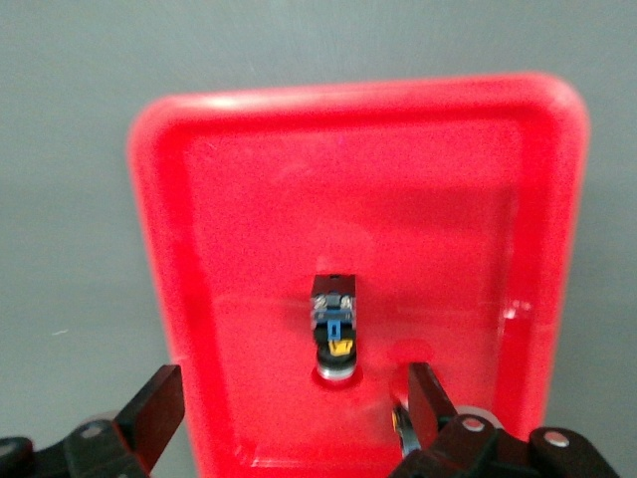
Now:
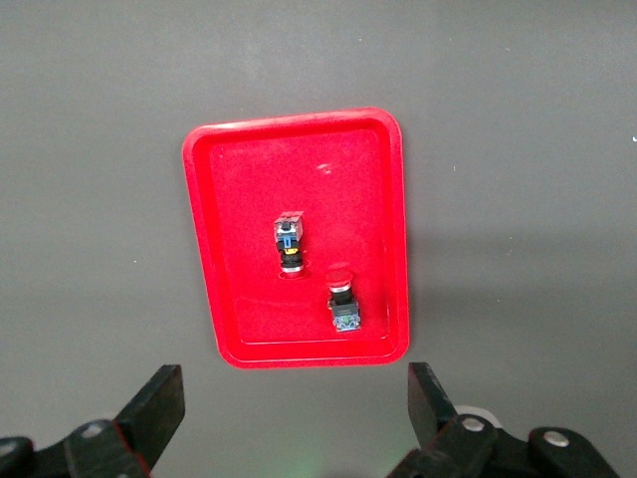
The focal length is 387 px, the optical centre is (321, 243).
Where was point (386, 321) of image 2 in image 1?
hidden
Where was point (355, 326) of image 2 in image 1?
hidden
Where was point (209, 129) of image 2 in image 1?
[187, 111]
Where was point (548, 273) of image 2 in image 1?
out of view
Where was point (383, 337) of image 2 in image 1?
hidden
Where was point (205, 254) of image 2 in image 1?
[179, 339]
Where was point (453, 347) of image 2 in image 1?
out of view
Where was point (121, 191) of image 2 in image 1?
[24, 217]
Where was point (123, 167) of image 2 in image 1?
[23, 174]
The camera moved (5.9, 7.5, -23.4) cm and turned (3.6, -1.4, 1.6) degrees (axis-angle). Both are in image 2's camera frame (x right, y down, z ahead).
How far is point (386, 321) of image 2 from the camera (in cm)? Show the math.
Same point in image 1: hidden, so can't triangulate
Estimated depth ≈ 53.5 cm
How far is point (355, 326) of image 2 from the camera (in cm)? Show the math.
Same point in image 1: hidden, so can't triangulate
Estimated depth ≈ 51.5 cm
